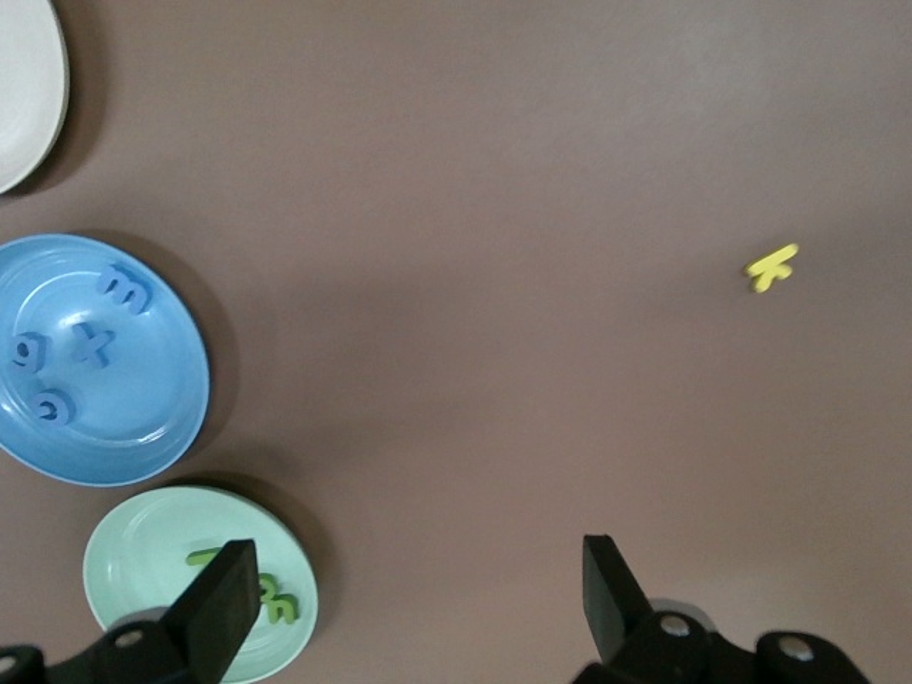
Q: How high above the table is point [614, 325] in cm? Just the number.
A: 0.0
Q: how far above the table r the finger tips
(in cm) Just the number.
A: 26.0
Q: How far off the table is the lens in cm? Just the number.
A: 40.1
